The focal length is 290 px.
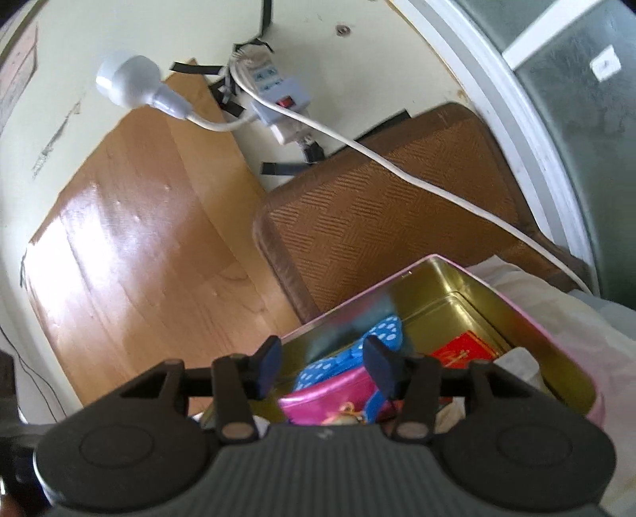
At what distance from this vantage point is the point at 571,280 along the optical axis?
0.838 feet

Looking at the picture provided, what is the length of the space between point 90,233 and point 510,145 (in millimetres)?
713

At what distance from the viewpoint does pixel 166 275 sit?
420 mm

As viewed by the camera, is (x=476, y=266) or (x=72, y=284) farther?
(x=72, y=284)

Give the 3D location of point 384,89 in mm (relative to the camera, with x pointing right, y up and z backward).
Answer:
(85, 264, -362)

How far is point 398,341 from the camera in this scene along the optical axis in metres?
0.30

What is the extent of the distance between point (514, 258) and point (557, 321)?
0.20m

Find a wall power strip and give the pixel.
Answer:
[279,92]

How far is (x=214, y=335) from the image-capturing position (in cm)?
44.6

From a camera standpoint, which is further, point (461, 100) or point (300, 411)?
point (461, 100)

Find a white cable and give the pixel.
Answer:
(424, 185)

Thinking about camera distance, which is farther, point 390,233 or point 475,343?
point 390,233

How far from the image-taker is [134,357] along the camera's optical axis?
46.4 centimetres

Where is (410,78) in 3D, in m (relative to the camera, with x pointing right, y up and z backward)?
(0.126, 0.284, -0.354)

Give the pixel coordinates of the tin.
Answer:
(450, 278)

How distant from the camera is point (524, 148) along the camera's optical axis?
0.30 m

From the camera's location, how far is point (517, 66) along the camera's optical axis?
0.22 metres

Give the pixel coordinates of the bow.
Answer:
(358,350)

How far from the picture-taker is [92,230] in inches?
16.57

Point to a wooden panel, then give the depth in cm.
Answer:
(139, 239), 41.1 cm

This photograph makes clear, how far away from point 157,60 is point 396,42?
0.42 metres

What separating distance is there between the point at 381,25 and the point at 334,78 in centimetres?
13.1
